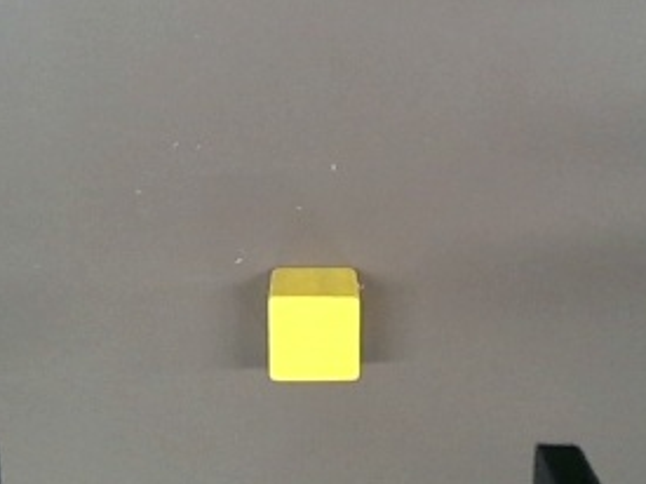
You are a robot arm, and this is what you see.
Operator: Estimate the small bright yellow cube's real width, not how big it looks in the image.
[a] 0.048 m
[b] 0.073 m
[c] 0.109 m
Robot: [a]
